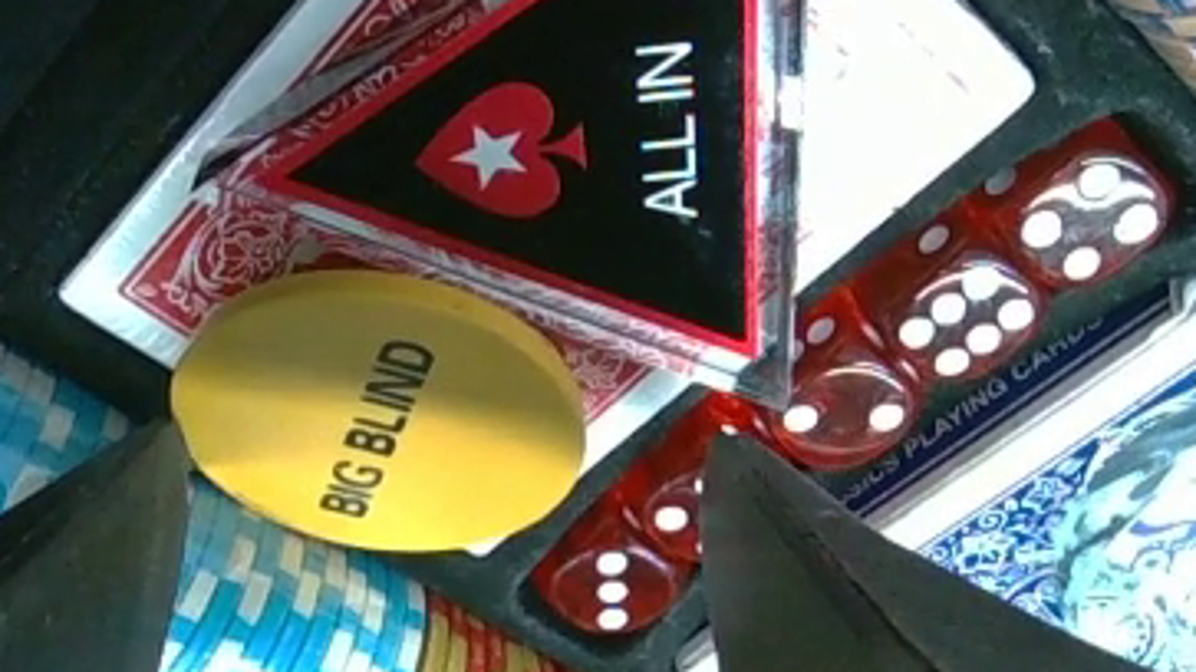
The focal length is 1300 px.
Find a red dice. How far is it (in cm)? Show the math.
Location: (1085, 205)
Edge pixels: (1008, 249), (1159, 168)
Span in the image = √((1159 - 1008)² + (249 - 168)²) = 171 px
Actual span ≈ 1.8 cm
Distance = focal length × actual span / span in the image = 1300 × 1.8 / 171 = 13.7 cm
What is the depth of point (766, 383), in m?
0.149
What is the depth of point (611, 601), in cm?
17.7
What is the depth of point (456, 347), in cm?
14.0
